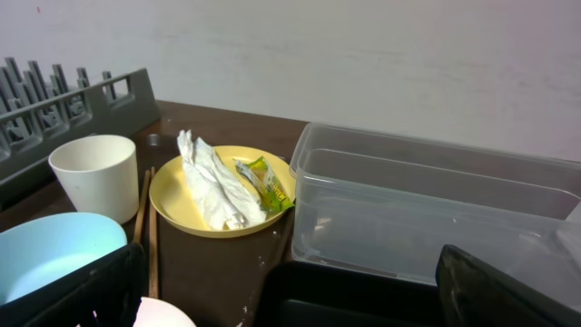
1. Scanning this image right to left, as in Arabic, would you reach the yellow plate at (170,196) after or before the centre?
after
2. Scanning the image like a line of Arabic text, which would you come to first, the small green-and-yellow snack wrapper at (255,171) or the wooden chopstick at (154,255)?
the small green-and-yellow snack wrapper
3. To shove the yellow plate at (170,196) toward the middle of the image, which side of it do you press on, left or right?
left
